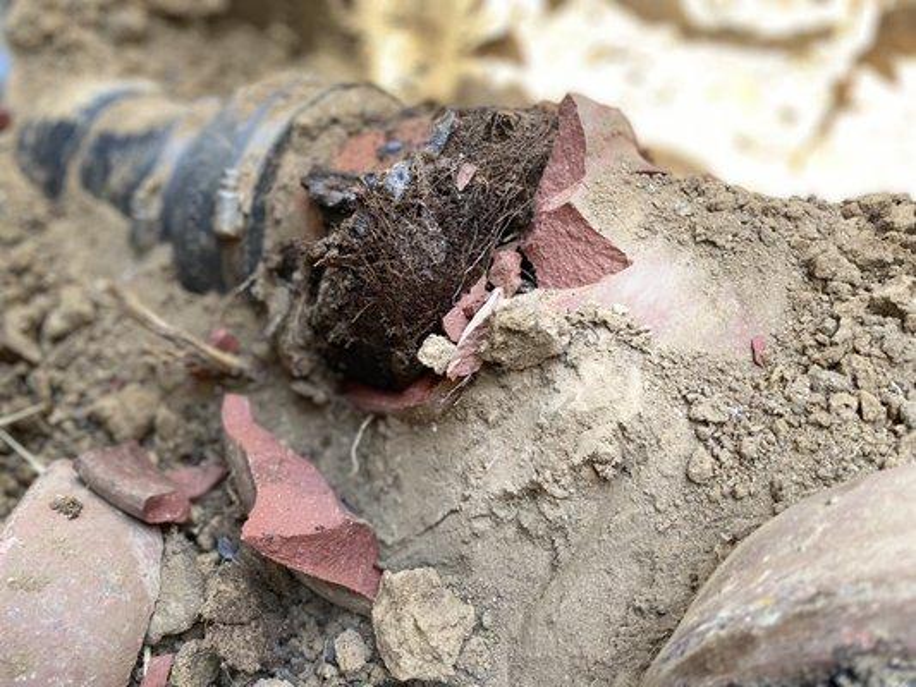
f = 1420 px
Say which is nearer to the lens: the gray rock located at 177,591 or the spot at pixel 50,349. The gray rock located at 177,591
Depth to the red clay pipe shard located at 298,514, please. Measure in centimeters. 70.7 cm
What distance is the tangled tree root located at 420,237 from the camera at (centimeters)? 71.5 cm
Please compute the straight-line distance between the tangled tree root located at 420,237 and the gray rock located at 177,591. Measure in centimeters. 21.7 cm
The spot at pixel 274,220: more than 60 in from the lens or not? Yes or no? No
